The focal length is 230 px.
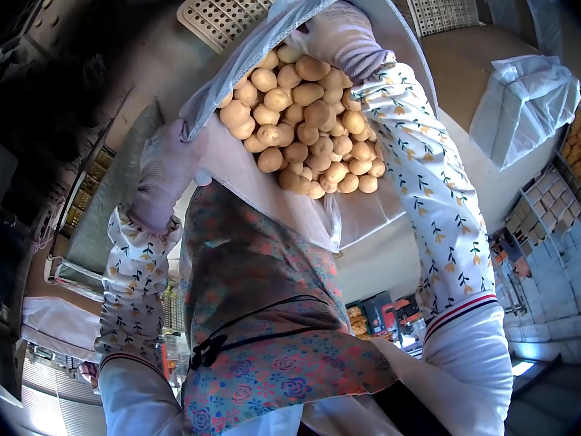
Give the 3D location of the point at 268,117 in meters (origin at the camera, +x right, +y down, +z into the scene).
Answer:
(-0.039, -0.177, 0.365)

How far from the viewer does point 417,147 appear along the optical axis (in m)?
0.192

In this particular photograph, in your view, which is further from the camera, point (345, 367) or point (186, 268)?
point (186, 268)

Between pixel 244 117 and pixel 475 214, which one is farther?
pixel 244 117

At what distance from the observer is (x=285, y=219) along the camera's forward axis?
399 mm

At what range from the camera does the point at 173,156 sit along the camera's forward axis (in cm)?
20.3

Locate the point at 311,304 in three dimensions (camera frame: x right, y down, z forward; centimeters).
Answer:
(3.5, 14.1, 34.8)

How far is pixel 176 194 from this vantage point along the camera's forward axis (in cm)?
21.4

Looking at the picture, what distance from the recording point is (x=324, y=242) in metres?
0.490

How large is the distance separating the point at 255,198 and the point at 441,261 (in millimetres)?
265

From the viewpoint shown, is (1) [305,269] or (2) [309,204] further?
(2) [309,204]

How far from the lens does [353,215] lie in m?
0.532

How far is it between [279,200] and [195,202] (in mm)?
219

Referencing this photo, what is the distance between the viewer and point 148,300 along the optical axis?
222 millimetres

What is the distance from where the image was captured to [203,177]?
282 millimetres

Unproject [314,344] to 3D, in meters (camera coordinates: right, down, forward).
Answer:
(0.026, 0.135, 0.213)

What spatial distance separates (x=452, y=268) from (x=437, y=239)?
1.29 inches

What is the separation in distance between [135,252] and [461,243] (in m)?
0.321

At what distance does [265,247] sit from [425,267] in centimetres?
34.5

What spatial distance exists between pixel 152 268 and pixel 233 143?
243mm

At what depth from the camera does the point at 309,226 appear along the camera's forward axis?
476 millimetres

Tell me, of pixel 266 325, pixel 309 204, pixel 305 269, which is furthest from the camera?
pixel 309 204

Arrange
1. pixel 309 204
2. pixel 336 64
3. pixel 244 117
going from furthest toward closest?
pixel 309 204 → pixel 244 117 → pixel 336 64
